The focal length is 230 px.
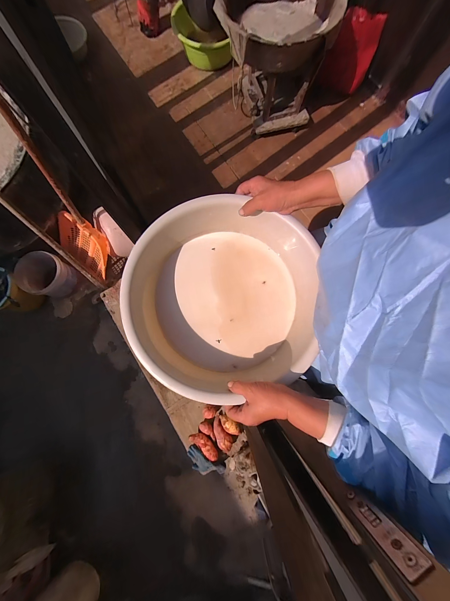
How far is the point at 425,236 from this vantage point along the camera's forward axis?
0.176 meters

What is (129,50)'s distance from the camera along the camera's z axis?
169.0 centimetres

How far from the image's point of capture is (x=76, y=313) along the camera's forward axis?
5.166 ft

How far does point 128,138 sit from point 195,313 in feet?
4.684

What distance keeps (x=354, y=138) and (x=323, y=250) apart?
1.802m

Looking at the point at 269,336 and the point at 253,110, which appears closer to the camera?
the point at 269,336

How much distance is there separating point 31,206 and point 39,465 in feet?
4.705

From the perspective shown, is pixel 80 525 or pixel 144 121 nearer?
pixel 80 525

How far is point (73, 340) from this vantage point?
1608mm

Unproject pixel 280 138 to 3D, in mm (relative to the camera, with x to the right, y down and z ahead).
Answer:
(369, -1074, 1513)

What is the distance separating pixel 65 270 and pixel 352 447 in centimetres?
169.0

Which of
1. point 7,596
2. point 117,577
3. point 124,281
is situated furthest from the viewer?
point 117,577

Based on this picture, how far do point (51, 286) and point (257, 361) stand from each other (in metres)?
1.479

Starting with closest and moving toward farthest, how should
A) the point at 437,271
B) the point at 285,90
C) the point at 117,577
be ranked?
the point at 437,271 → the point at 117,577 → the point at 285,90

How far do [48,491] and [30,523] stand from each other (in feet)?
0.450

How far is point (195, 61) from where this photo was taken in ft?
5.180

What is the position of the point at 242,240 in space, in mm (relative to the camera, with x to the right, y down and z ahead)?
(38, -131, 499)

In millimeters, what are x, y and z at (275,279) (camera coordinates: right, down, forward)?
(106, -45, 484)

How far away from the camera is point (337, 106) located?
1612mm

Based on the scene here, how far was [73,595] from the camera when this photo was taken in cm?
108.7

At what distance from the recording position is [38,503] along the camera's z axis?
1225 mm

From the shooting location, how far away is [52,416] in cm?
153.0

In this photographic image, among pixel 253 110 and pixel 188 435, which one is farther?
pixel 253 110
